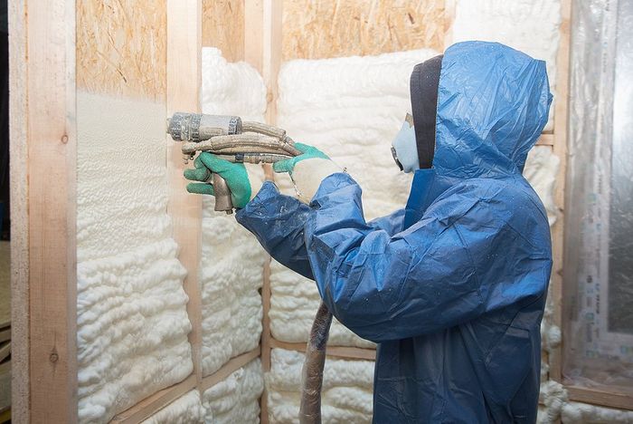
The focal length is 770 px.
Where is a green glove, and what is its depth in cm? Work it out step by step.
Location: (227, 173)
Endpoints: (184, 169), (258, 190)
Span in pixels = sqrt((258 - 184)^2 + (190 - 169)^2) = 77 px
Real span: about 17.0 cm
Depth = focal length * real span / span in pixels = 770 * 17.0 / 77 = 170.0 cm
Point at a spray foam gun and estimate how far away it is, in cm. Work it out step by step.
Location: (229, 144)
Endpoints: (167, 132), (299, 154)
Span in pixels = sqrt((299 - 167)^2 + (154 - 132)^2) = 134 px
Real span: about 29.4 cm
Depth = focal length * real span / span in pixels = 770 * 29.4 / 134 = 168.9 cm
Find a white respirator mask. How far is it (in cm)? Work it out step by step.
Location: (406, 147)
Endpoints: (407, 113), (407, 172)
Span in pixels = 172 - 113 = 59 px
Real span: about 12.9 cm
Depth = focal length * real span / span in pixels = 770 * 12.9 / 59 = 168.4 cm
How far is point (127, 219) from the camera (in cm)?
183.8
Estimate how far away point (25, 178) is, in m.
1.631
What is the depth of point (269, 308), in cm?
250.8
